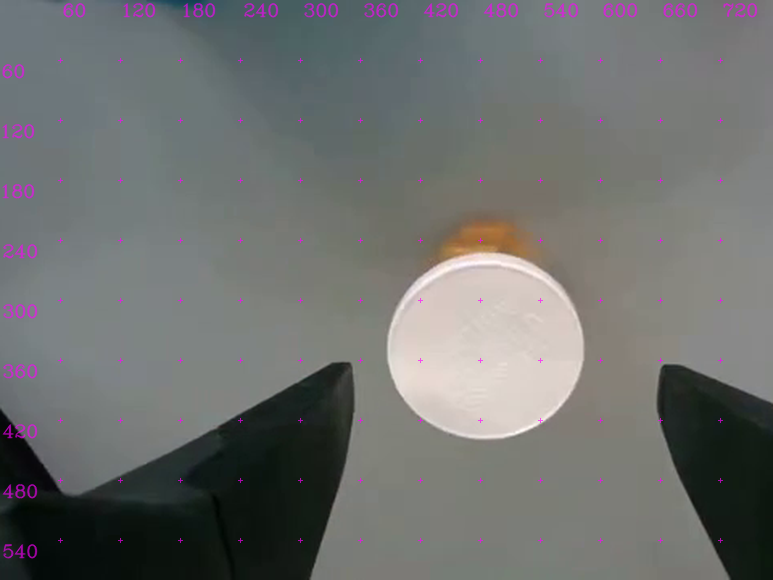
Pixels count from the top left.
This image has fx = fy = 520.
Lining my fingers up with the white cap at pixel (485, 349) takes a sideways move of 0.2 inches to the left.
